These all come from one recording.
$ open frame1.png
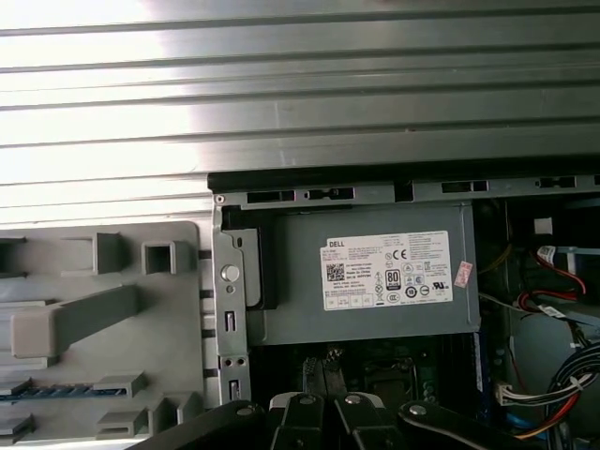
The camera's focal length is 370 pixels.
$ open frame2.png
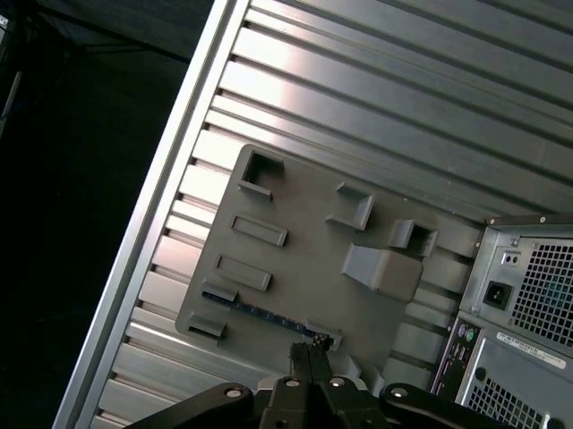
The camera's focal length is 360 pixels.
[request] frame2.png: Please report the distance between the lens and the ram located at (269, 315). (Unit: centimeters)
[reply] approx. 35.1 centimetres
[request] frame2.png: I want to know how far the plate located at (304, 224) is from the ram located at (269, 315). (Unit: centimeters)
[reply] approx. 9.7 centimetres
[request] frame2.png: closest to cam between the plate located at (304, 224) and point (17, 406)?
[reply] the plate located at (304, 224)
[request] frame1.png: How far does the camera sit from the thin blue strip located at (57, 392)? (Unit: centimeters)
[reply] approx. 34.8 centimetres
